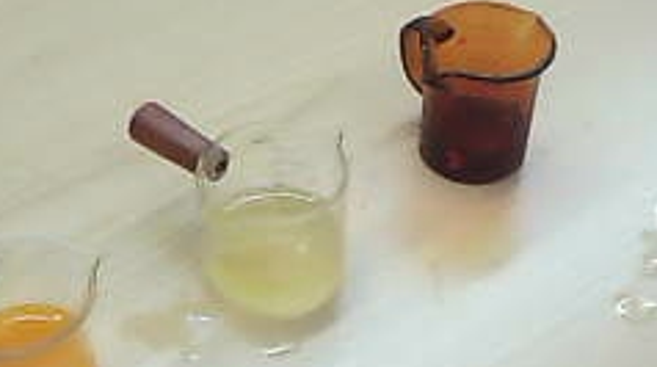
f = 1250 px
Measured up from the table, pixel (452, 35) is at six centimetres.
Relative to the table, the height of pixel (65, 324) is four centimetres.
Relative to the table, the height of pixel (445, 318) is zero centimetres.
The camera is thirty-eight centimetres above the table.
